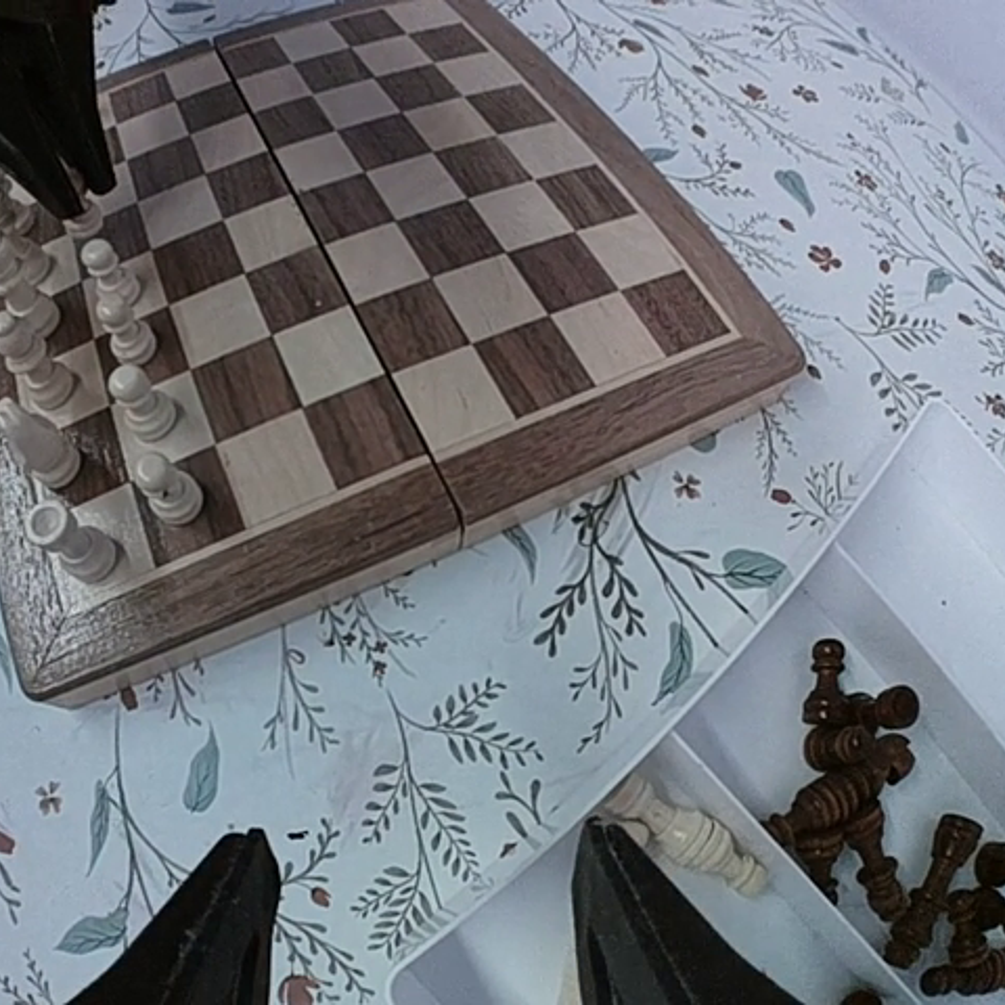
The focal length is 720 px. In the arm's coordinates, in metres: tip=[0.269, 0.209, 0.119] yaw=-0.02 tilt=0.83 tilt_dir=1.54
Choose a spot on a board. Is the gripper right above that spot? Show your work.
Board: pixel (434, 308)
Spot straight below the gripper: (417, 821)
Gap right in the image ~ 0.009 m
Gap up in the image ~ 0.160 m
Image right, in the arm's axes = (cos(yaw), sin(yaw)) = (cos(-0.02), sin(-0.02)) = (1.000, -0.020)
Image up, in the arm's axes = (-sin(yaw), cos(yaw)) = (0.020, 1.000)
Move = gap right * image right + gap up * image up = 0.009 * (1.000, -0.020) + 0.160 * (0.020, 1.000) = (0.012, 0.160) m
New position = tip + move = (0.269, 0.209) + (0.012, 0.160) = (0.281, 0.369) m
Length of the move = sqrt(0.012**2 + 0.160**2) = 0.160 m
Lined up (within 0.02 m)? 0.160 >= 0.02, so no
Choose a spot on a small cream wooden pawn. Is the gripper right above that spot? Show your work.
Small cream wooden pawn: pixel (694, 838)
Spot straight below the gripper: (417, 821)
Gap right in the image ~ 0.079 m
Gap up in the image ~ -0.010 m
Image right, in the arm's axes = (cos(yaw), sin(yaw)) = (cos(-0.02), sin(-0.02)) = (1.000, -0.020)
Image up, in the arm's axes = (-sin(yaw), cos(yaw)) = (0.020, 1.000)
Move = gap right * image right + gap up * image up = 0.079 * (1.000, -0.020) + (-0.010) * (0.020, 1.000) = (0.079, -0.012) m
New position = tip + move = (0.269, 0.209) + (0.079, -0.012) = (0.348, 0.197) m
Length of the move = sqrt(0.079**2 + (-0.012)**2) = 0.080 m
Lined up (within 0.02 m)? 0.080 >= 0.02, so no
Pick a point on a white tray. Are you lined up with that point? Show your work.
White tray: pixel (945, 585)
Spot straight below the gripper: (417, 821)
Gap right in the image ~ 0.201 m
Gap up in the image ~ 0.062 m
Image right, in the arm's axes = (cos(yaw), sin(yaw)) = (cos(-0.02), sin(-0.02)) = (1.000, -0.020)
Image up, in the arm's axes = (-sin(yaw), cos(yaw)) = (0.020, 1.000)
Move = gap right * image right + gap up * image up = 0.201 * (1.000, -0.020) + 0.062 * (0.020, 1.000) = (0.202, 0.058) m
New position = tip + move = (0.269, 0.209) + (0.202, 0.058) = (0.471, 0.267) m
Length of the move = sqrt(0.202**2 + 0.058**2) = 0.210 m
Lined up (within 0.02 m)? 0.210 >= 0.02, so no
